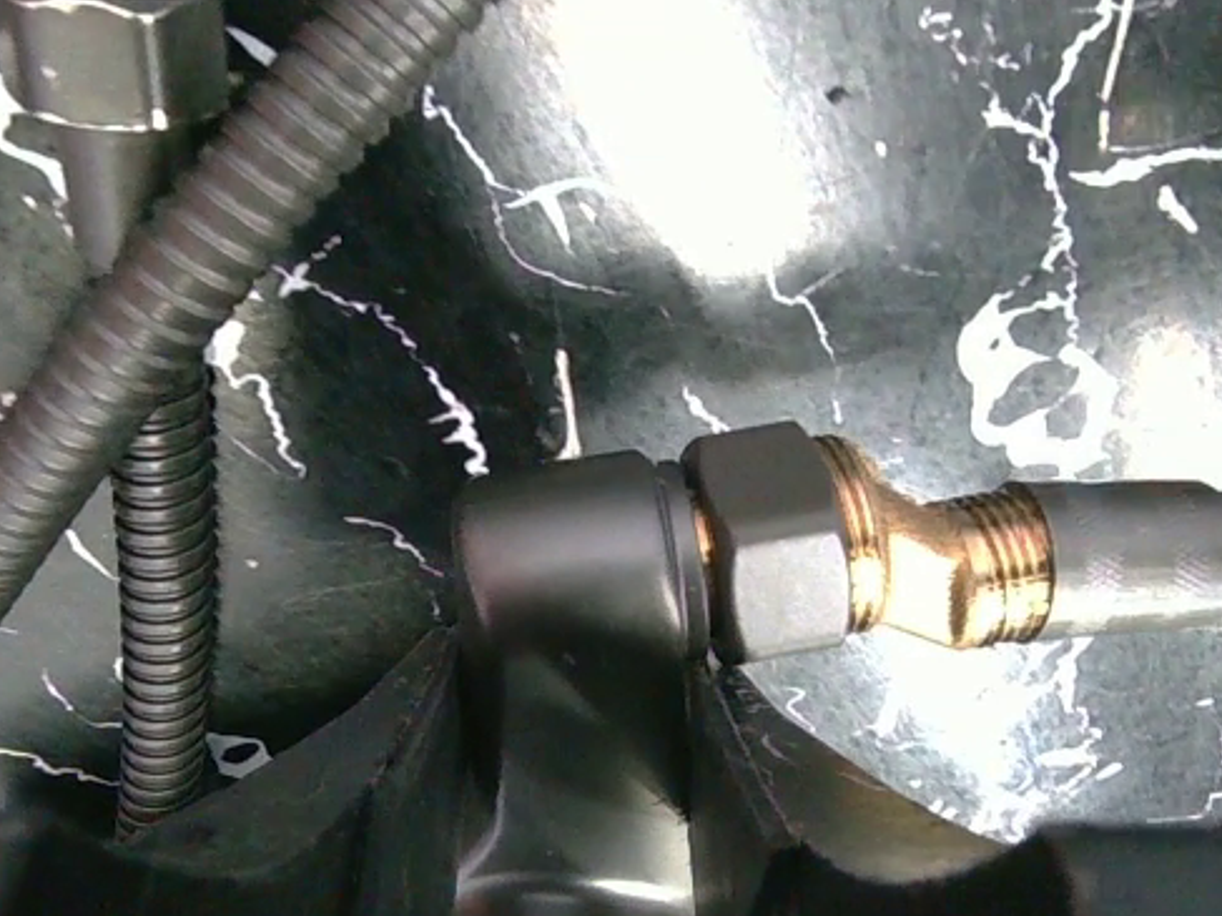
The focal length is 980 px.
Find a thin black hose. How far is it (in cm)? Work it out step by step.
Position in the image: (164, 480)
Edges: (120, 600), (215, 599)
Apparent span = sqrt((215 - 120)^2 + (600 - 599)^2) = 95 px
Actual span ≈ 1.4 cm
Depth = focal length * actual span / apparent span = 980 * 1.4 / 95 = 14.4 cm
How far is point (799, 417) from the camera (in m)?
0.17
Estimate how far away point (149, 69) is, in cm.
10.2
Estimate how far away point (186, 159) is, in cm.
11.2
